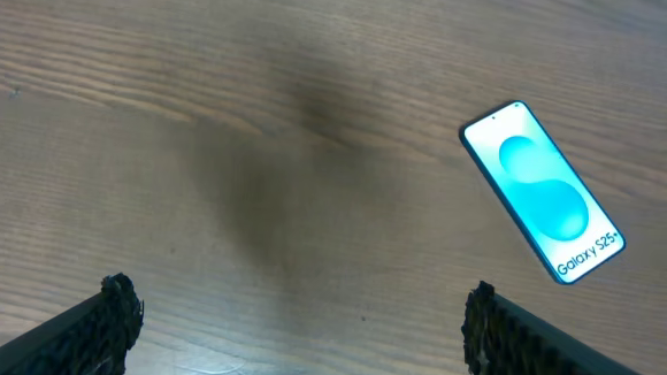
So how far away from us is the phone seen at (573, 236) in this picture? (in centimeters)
Estimated at 31.8 cm.
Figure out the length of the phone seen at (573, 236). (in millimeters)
Roughly 159 mm.
